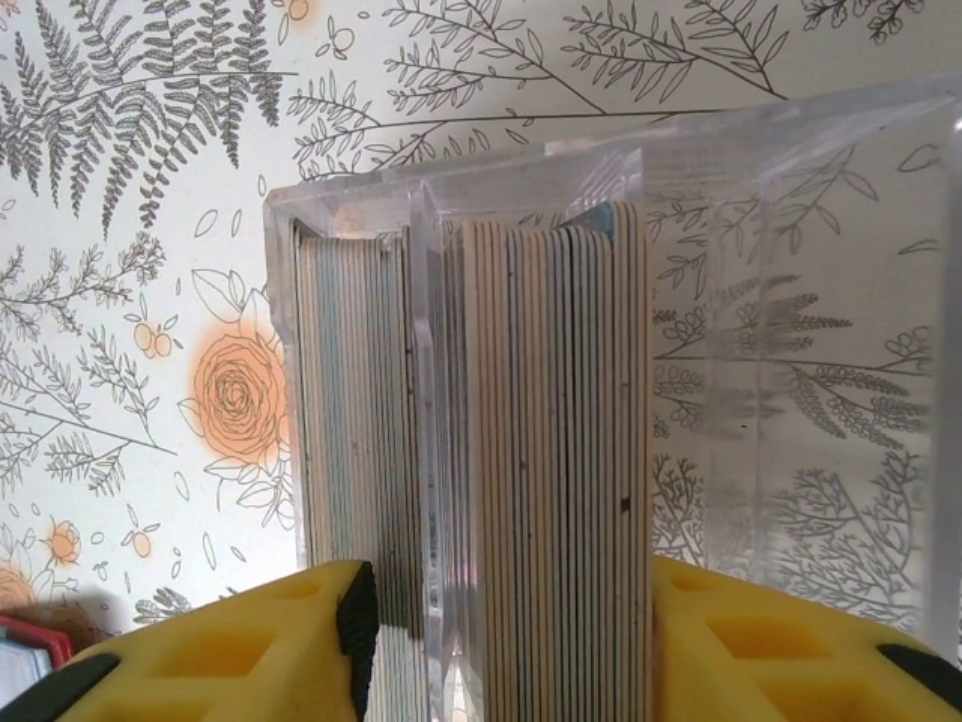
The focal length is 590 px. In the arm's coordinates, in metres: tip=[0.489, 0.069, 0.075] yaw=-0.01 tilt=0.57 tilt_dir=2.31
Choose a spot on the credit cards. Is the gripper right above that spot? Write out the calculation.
Credit cards: pixel (549, 423)
Where the gripper would land: (493, 584)
Gap right in the image ~ 0.014 m
Gap up in the image ~ 0.028 m
Image right, in the arm's axes = (cos(yaw), sin(yaw)) = (cos(-0.01), sin(-0.01)) = (1.000, -0.010)
Image up, in the arm's axes = (-sin(yaw), cos(yaw)) = (0.010, 1.000)
Move = gap right * image right + gap up * image up = 0.014 * (1.000, -0.010) + 0.028 * (0.010, 1.000) = (0.014, 0.028) m
Target = tip + move = (0.489, 0.069) + (0.014, 0.028) = (0.503, 0.097) m
Length of the move = sqrt(0.014**2 + 0.028**2) = 0.031 m
Lined up (within 0.02 m)? 0.031 >= 0.02, so no
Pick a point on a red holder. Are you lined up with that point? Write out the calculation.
Red holder: pixel (23, 641)
Where the gripper would land: (493, 584)
Gap right in the image ~ -0.223 m
Gap up in the image ~ -0.077 m
Image right, in the arm's axes = (cos(yaw), sin(yaw)) = (cos(-0.01), sin(-0.01)) = (1.000, -0.010)
Image up, in the arm's axes = (-sin(yaw), cos(yaw)) = (0.010, 1.000)
Move = gap right * image right + gap up * image up = -0.223 * (1.000, -0.010) + (-0.077) * (0.010, 1.000) = (-0.224, -0.075) m
Target = tip + move = (0.489, 0.069) + (-0.224, -0.075) = (0.265, -0.006) m
Length of the move = sqrt((-0.224)**2 + (-0.075)**2) = 0.236 m
Lined up (within 0.02 m)? 0.236 >= 0.02, so no
